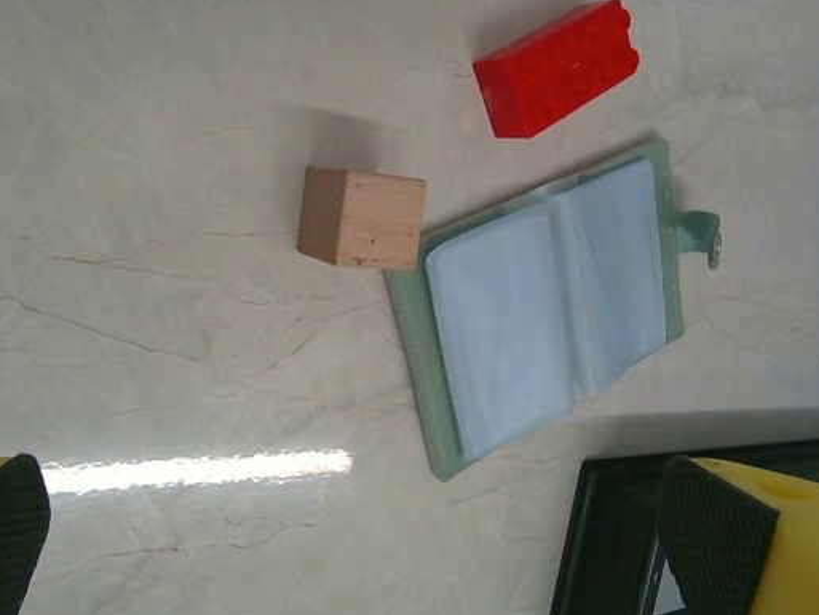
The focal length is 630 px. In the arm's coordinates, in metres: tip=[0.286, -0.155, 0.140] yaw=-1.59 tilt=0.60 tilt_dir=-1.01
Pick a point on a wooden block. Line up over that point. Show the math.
Wooden block: at (361, 219)
Going straight down, the gripper lands at: (154, 320)
Offset right in the picture ≈ 0.056 m
Offset up in the picture ≈ 0.031 m
Picture right, in the arm's axes = (cos(yaw), sin(yaw)) = (cos(-1.59), sin(-1.59)) = (-0.019, -1.000)
Picture up, in the arm's axes = (-sin(yaw), cos(yaw)) = (1.000, -0.019)
Move = offset right × picture right + offset up × picture up = 0.056 × (-0.019, -1.000) + 0.031 × (1.000, -0.019) = (0.030, -0.057) m
New position = tip + move = (0.286, -0.155) + (0.030, -0.057) = (0.316, -0.212) m
Distance to move = √(0.030² + (-0.057)²) = 0.064 m
Lined up already (within 0.02 m)? 0.064 ≥ 0.02, so no
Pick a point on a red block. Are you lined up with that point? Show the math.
Red block: at (577, 56)
Going straight down, the gripper lands at: (154, 320)
Offset right in the picture ≈ 0.155 m
Offset up in the picture ≈ 0.089 m
Picture right, in the arm's axes = (cos(yaw), sin(yaw)) = (cos(-1.59), sin(-1.59)) = (-0.019, -1.000)
Picture up, in the arm's axes = (-sin(yaw), cos(yaw)) = (1.000, -0.019)
Move = offset right × picture right + offset up × picture up = 0.155 × (-0.019, -1.000) + 0.089 × (1.000, -0.019) = (0.086, -0.157) m
New position = tip + move = (0.286, -0.155) + (0.086, -0.157) = (0.372, -0.312) m
Distance to move = √(0.086² + (-0.157)²) = 0.179 m
Lined up (within 0.02 m)? 0.179 ≥ 0.02, so no
